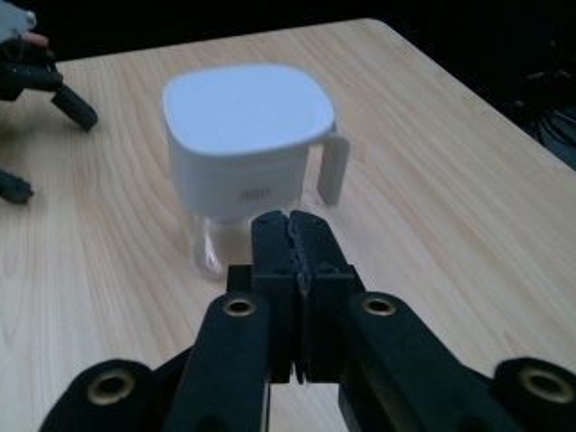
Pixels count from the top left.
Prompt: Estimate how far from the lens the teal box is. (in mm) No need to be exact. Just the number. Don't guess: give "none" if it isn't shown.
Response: none

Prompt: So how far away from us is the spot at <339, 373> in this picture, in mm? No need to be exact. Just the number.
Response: 79

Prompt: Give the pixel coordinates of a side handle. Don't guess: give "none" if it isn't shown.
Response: <332, 166>

